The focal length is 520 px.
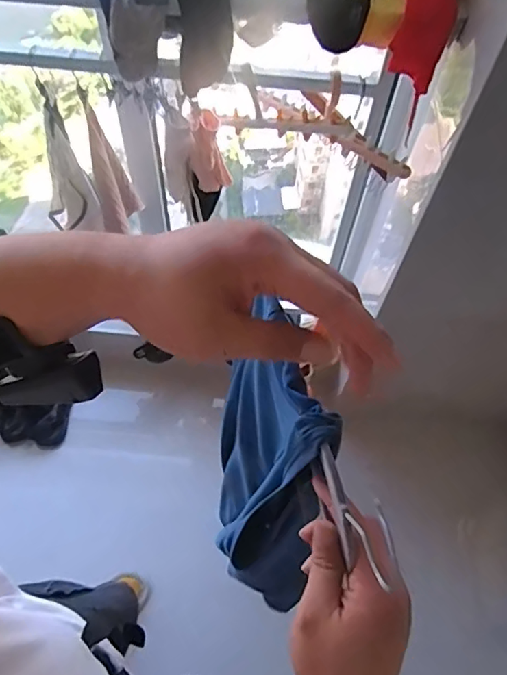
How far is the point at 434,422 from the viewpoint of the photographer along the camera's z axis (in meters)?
1.743

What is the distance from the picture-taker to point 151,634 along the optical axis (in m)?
1.573

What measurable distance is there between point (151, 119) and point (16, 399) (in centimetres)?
87.3

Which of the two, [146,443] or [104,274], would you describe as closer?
[104,274]

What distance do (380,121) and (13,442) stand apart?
1.428 meters

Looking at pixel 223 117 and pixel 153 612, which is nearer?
pixel 223 117

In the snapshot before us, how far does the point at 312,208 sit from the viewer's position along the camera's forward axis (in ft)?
3.805

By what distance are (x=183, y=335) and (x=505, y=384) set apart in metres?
1.564

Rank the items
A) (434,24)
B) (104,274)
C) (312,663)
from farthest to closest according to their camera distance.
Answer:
(434,24) → (312,663) → (104,274)

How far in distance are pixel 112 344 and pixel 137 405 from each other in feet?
2.410

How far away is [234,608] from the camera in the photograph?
1.617 m

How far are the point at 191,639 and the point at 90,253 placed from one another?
5.303 feet

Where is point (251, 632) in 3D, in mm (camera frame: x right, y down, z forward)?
(-8, 912, 1553)

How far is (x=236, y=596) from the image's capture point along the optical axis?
5.378 ft

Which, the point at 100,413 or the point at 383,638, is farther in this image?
the point at 100,413

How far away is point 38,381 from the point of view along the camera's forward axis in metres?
0.347

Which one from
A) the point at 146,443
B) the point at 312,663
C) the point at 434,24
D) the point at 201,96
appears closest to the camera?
the point at 312,663

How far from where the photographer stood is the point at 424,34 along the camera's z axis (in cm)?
82.5

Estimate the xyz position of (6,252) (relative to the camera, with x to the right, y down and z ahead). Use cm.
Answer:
(-14.5, -4.9, 30.5)

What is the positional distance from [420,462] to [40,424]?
1.302m

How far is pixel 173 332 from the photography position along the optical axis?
284 millimetres

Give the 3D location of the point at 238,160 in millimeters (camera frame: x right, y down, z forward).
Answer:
(-31, -359, 1081)

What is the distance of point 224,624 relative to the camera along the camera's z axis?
1588 millimetres
